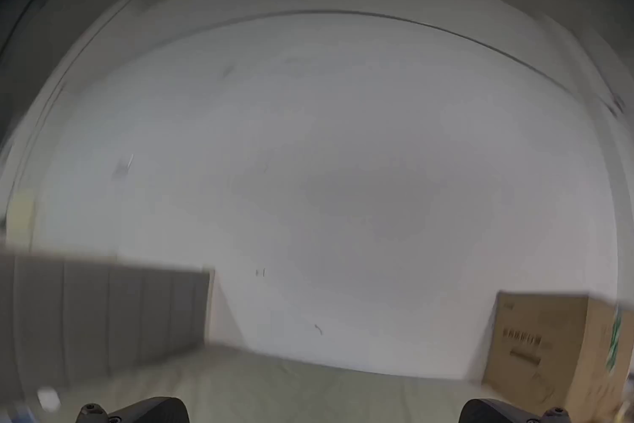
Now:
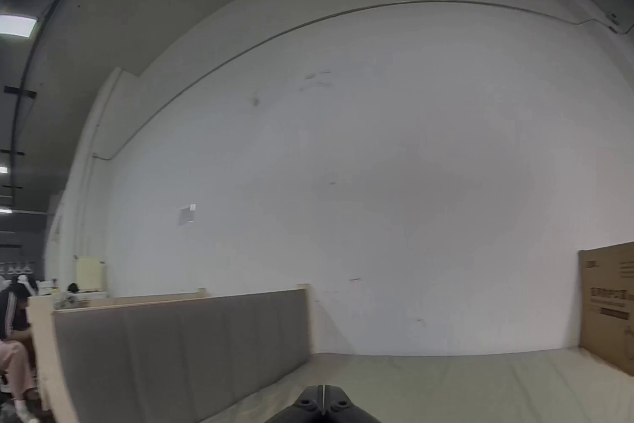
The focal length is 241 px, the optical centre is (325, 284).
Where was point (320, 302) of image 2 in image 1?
[223, 289]
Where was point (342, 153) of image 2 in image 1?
[283, 144]
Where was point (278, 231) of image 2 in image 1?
[199, 208]
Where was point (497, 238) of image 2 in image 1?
[414, 263]
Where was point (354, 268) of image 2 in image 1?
[262, 262]
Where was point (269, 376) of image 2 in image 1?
[150, 355]
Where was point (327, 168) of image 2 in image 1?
[264, 155]
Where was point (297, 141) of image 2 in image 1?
[245, 122]
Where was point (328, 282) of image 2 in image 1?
[234, 271]
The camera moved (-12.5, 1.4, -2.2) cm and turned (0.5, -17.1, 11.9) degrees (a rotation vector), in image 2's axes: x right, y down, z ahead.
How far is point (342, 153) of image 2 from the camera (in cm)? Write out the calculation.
In image 1: (283, 144)
Lens distortion: too large to triangulate
Depth by eye ≈ 125.4 cm
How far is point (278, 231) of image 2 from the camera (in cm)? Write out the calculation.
In image 1: (199, 208)
Lens distortion: too large to triangulate
Depth by eye ≈ 141.6 cm
